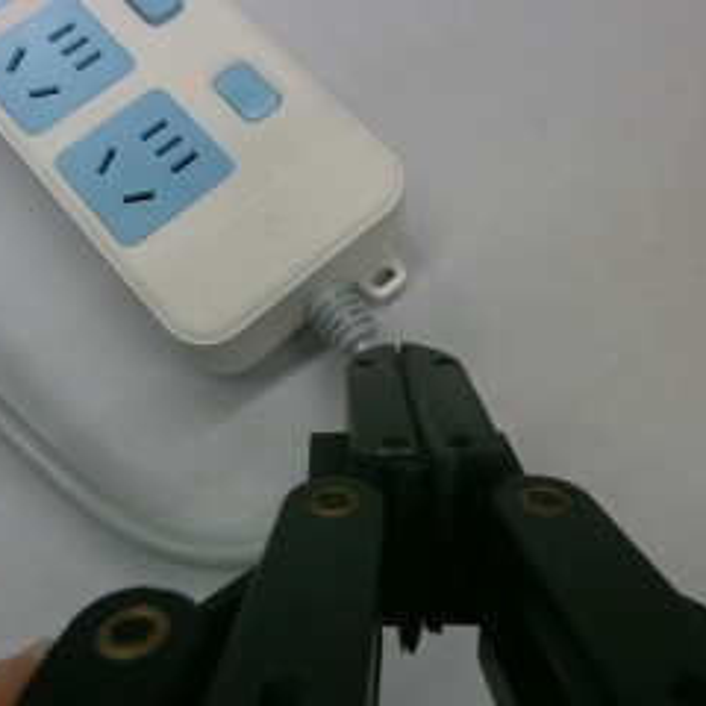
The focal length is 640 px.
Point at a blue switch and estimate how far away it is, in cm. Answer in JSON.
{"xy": [239, 83], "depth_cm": 16.4}
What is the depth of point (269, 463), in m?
0.164
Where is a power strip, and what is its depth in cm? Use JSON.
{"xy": [225, 180], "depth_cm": 15.5}
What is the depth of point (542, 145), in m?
0.191
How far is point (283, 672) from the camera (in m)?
0.050
